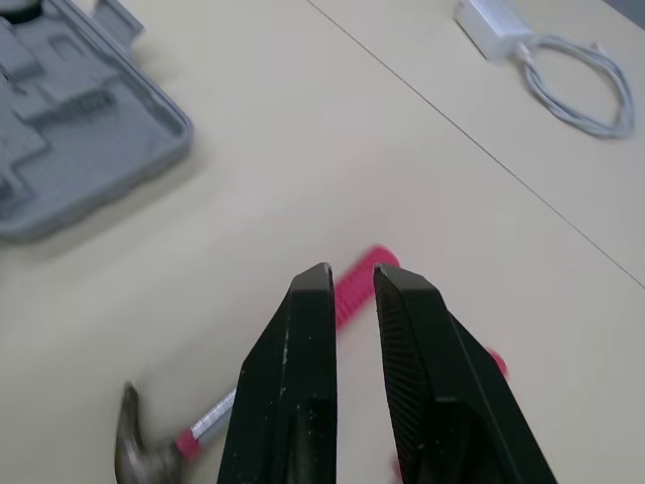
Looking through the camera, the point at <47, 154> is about 0.210 m away.
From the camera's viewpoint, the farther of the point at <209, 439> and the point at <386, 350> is the point at <209, 439>.
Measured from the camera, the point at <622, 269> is 0.303 m away.
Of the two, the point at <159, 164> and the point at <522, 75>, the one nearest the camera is the point at <159, 164>.
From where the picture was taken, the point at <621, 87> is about 0.413 m away.
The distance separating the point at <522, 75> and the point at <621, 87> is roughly 0.131 m.
